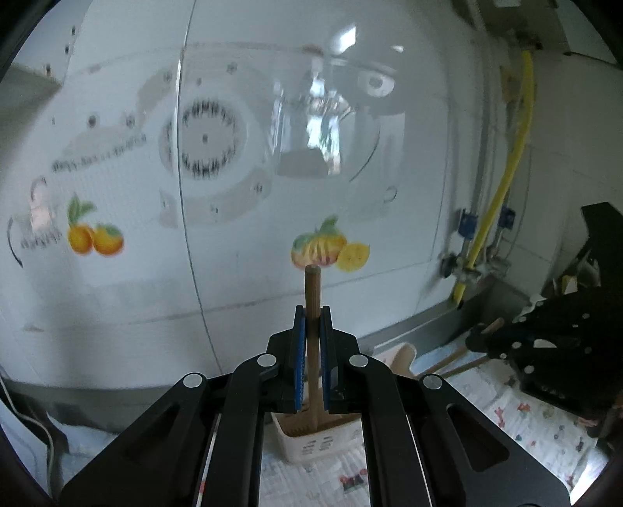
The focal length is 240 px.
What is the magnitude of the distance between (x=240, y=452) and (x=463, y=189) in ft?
1.37

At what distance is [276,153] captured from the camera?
7.67 inches

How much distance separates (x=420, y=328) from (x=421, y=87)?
372mm

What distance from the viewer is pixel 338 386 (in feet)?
0.23

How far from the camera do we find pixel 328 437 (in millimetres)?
198

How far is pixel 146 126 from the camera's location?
13.6cm

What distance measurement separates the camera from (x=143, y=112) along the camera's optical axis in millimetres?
130

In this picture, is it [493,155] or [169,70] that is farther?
[493,155]

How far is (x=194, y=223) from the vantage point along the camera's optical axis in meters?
0.19

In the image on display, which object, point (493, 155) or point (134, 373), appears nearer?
point (134, 373)

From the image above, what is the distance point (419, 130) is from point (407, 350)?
11.16 inches

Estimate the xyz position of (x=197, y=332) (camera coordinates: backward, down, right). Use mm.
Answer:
(-226, 86, -125)

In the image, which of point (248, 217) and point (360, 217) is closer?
point (248, 217)

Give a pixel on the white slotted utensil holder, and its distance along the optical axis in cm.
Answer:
[311, 445], 20.0 cm

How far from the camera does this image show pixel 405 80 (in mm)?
214

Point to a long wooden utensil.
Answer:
(312, 296)

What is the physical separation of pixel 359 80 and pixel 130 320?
1.109 ft

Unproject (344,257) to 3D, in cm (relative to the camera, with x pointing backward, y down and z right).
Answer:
(-27.1, 0.6, 3.5)

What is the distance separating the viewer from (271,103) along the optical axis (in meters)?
0.17
